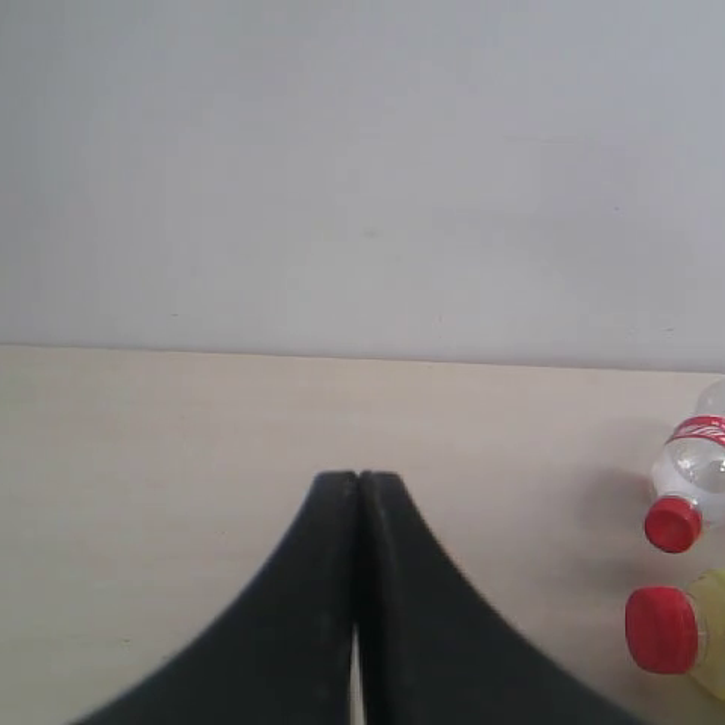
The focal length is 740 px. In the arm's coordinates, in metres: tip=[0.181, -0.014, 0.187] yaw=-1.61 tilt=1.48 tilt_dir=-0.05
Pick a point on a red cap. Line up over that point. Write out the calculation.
Red cap: pixel (662, 630)
Where the gripper would land: below the picture
Gap right in the picture ≈ 0.170 m
Gap up in the picture ≈ 0.176 m
Picture right, in the arm's axes = (cos(yaw), sin(yaw)) = (cos(-1.61), sin(-1.61)) = (-0.039, -0.999)
Picture up, in the arm's axes = (-sin(yaw), cos(yaw)) = (0.999, -0.039)
Move = gap right × picture right + gap up × picture up = 0.170 × (-0.039, -0.999) + 0.176 × (0.999, -0.039) = (0.169, -0.177) m
Goal = tip + move = (0.181, -0.014) + (0.169, -0.177) = (0.350, -0.191) m
Length of the move = √(0.169² + (-0.177)²) = 0.245 m
Lined up before moving (within 0.02 m)? 0.245 ≥ 0.02, so no
